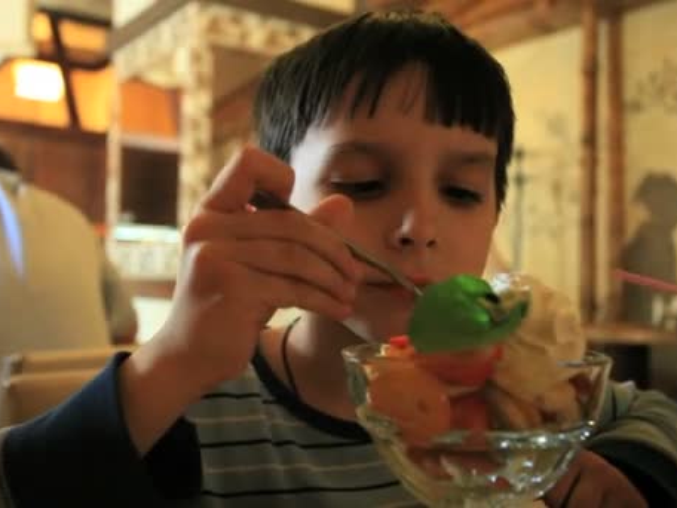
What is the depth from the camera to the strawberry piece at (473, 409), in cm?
39.8
